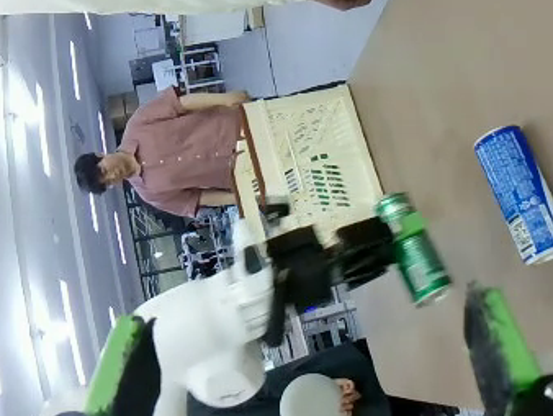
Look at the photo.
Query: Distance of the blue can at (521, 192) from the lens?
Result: 0.523 metres or so.
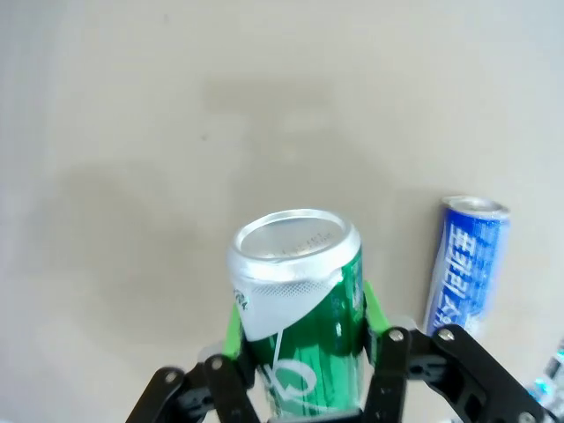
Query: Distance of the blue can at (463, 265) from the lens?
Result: 0.211 metres or so.
